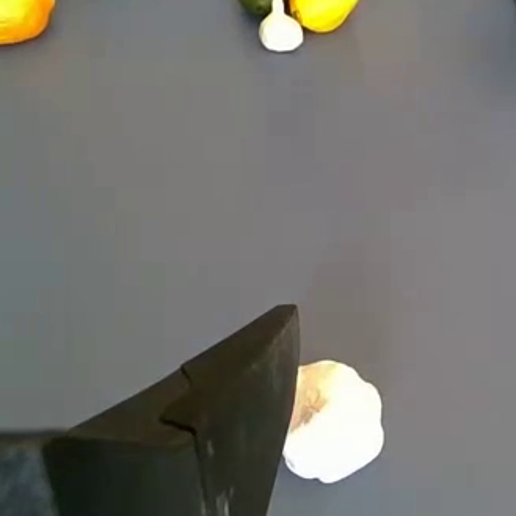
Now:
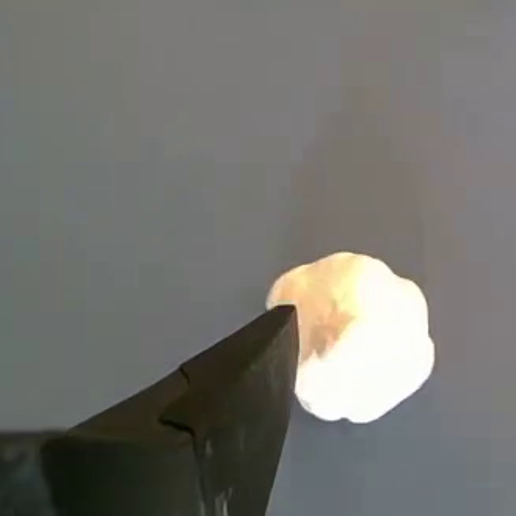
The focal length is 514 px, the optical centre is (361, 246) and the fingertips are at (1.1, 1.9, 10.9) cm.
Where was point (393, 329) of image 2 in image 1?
[356, 415]
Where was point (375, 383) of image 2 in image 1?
[345, 448]
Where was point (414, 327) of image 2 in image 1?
[371, 416]
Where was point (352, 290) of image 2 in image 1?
[331, 385]
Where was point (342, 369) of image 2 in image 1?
[320, 438]
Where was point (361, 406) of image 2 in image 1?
[330, 470]
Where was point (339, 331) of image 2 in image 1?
[320, 409]
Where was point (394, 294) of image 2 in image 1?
[359, 391]
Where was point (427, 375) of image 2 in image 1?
[378, 452]
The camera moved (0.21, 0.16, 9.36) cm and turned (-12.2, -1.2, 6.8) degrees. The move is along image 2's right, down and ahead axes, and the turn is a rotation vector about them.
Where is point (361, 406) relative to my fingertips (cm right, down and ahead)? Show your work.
In image 1: (330, 470)
Lens distortion: small
With the camera's turn undone = (330, 470) rotated by (12.2, 1.2, -6.8) degrees = (361, 351)
Disparity in y = 351 - 406 = -55 px
Pixels from centre = 351 - 246 = 105 px
Depth = (focal length · move down - pixels from centre · move ahead) / disparity = (514 · 0.16 - 105 · 9.36) / (-55) = (82.24 - 982.8) / (-55) = -900.56 / (-55) = 16.4 cm
Right of the camera = (x - centre x) · depth / focal length = (361 - 361) · 16.4 / 514 = 0.0 cm
Down from the camera = (y - centre y) · depth / focal length = (406 - 246) · 16.4 / 514 = 5.1 cm
Offset = (right, down, depth) - fingertips = (0.0, 5.1, 16.4) - (1.1, 1.9, 10.9) = (-1.1, 3.2, 5.5) cm
If I closed now, would that point be between the fingertips? no
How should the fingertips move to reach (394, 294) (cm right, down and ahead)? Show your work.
In image 1: (359, 391)
Lens distortion: small, but there's too little parallax to triangulate reliably
Depth by eye ≈ 17.0 cm
Right of the camera = (x - centre x) · depth / focal length = (394 - 361) · 17.0 / 514 = 1.1 cm
Down from the camera = (y - centre y) · depth / focal length = (294 - 246) · 17.0 / 514 = 1.6 cm
Offset = (right, down, depth) - fingertips = (1.1, 1.6, 17.0) - (1.1, 1.9, 10.9) = (0.0, -0.3, 6.1) cm
If I closed now, would that point be between the fingertips? no
